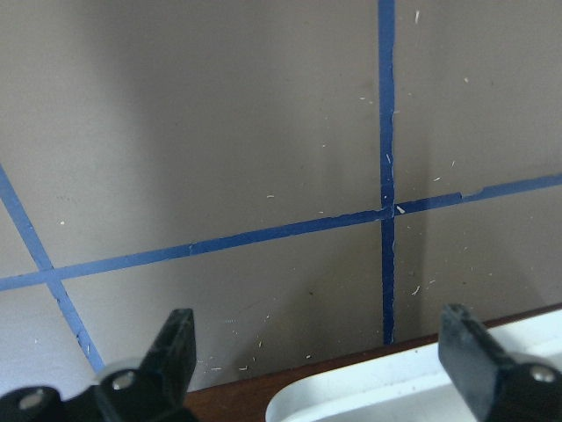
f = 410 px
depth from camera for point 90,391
I'd say 9.5 centimeters.
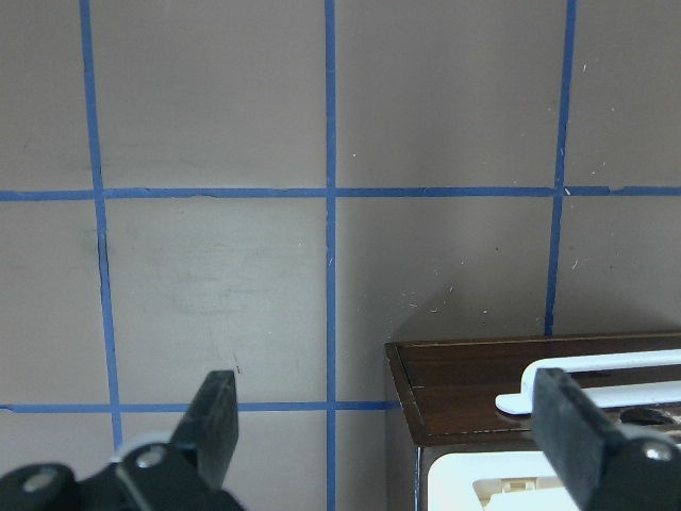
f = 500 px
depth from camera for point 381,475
I'd say 56.8 centimeters.
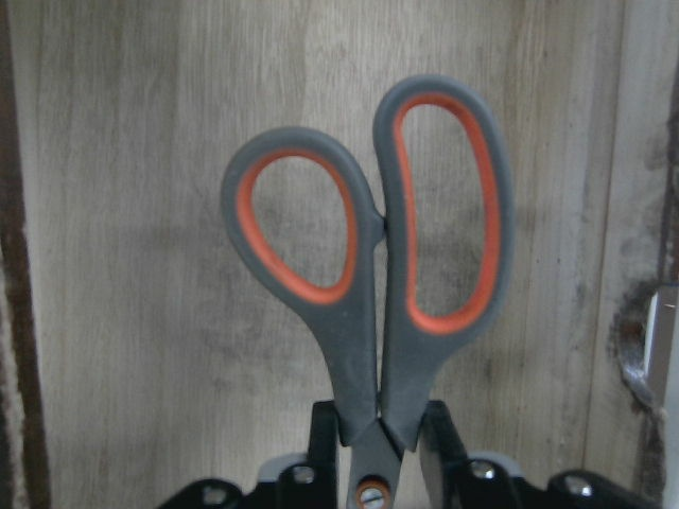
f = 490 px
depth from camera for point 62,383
I'd say 21.0 centimeters.
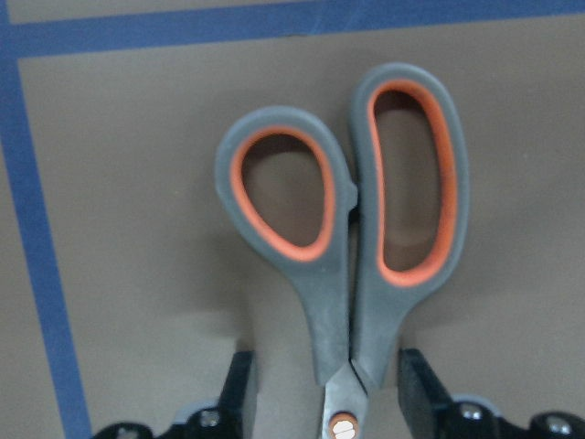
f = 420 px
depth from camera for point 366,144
I'd say 13.1 centimeters.
